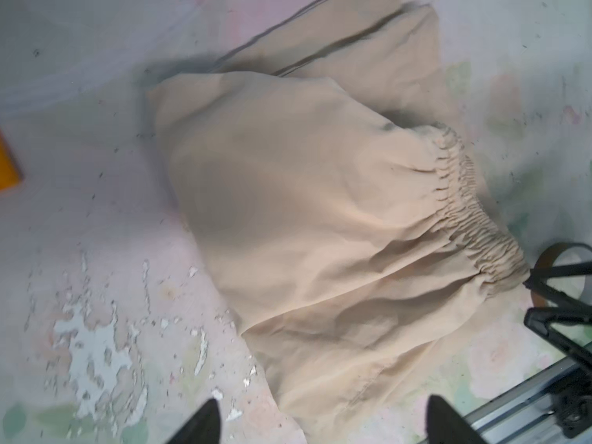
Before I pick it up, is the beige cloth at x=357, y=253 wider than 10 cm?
Yes.

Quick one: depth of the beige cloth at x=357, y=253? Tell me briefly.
Close to 21.8 cm.

